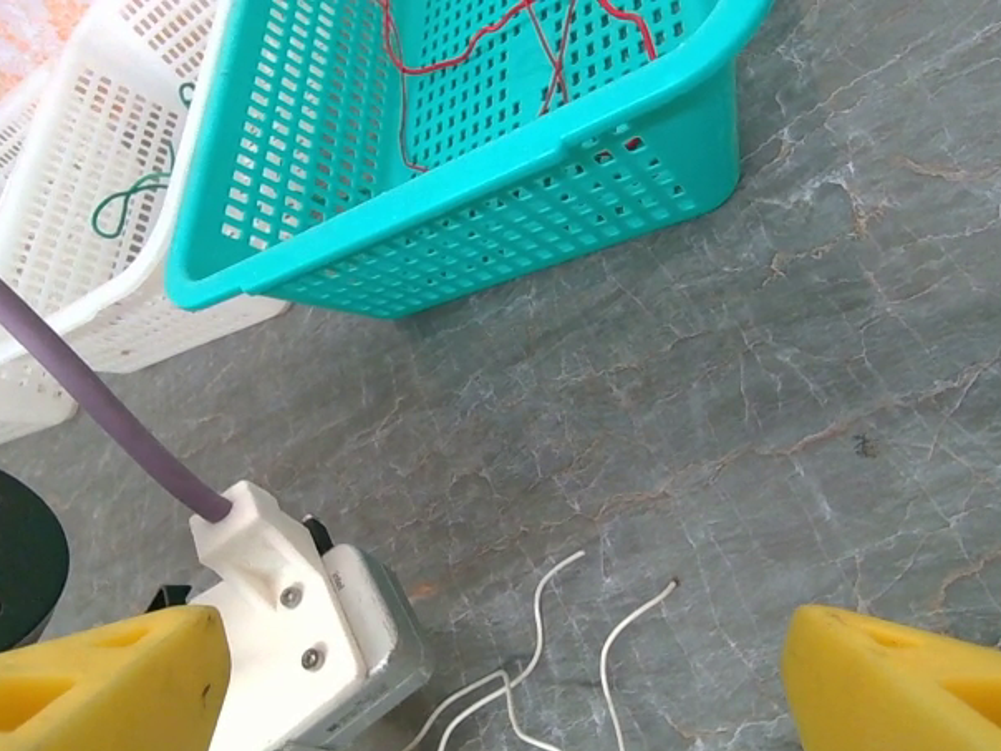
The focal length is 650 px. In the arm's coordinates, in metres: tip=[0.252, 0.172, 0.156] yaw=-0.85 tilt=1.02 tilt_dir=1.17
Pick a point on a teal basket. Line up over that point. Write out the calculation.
Teal basket: at (305, 208)
Where the gripper would land: (767, 660)
Offset right in the picture ≈ -0.183 m
Offset up in the picture ≈ 0.222 m
Picture right, in the arm's axes = (cos(yaw), sin(yaw)) = (cos(-0.85), sin(-0.85)) = (0.660, -0.751)
Picture up, in the arm's axes = (-sin(yaw), cos(yaw)) = (0.751, 0.660)
Move = offset right * picture right + offset up * picture up = -0.183 * (0.660, -0.751) + 0.222 * (0.751, 0.660) = (0.046, 0.284) m
Goal = tip + move = (0.252, 0.172) + (0.046, 0.284) = (0.298, 0.456) m
Length of the move = sqrt(0.046^2 + 0.284^2) = 0.288 m
Lined up before the move (within 0.02 m)? 0.288 >= 0.02, so no
